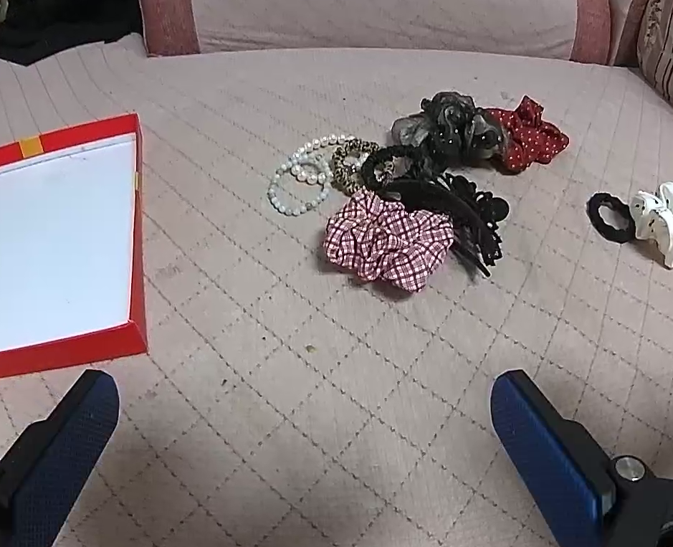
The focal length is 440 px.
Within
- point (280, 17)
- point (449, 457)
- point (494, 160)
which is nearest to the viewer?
point (449, 457)

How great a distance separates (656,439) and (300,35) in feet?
2.129

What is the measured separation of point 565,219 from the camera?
34.8cm

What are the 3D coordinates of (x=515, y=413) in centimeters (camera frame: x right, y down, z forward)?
(4.3, 3.4, 9.6)

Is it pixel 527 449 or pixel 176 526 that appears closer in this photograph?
pixel 527 449

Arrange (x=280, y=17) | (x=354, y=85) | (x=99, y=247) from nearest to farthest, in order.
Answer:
(x=99, y=247) < (x=354, y=85) < (x=280, y=17)

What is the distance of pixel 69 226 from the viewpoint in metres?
0.311

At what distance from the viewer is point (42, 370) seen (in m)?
0.228

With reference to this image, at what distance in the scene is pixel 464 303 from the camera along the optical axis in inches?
11.33

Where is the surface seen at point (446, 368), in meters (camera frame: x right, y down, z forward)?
(0.065, 0.056, 0.253)

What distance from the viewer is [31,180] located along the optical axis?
351mm

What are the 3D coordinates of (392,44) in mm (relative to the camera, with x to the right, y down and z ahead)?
(90, -346, 605)

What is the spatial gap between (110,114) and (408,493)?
490 mm

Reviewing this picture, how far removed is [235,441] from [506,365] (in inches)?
6.48

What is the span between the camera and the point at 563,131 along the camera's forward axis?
43.4cm

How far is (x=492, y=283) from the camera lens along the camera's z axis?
0.984 feet

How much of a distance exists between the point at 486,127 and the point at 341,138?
137 millimetres

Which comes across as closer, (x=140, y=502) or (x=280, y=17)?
(x=140, y=502)

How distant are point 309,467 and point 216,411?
0.060 metres

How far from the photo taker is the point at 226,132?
412mm

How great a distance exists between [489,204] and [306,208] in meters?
0.141

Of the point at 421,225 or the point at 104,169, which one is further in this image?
the point at 104,169

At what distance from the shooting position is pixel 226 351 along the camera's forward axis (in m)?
0.256
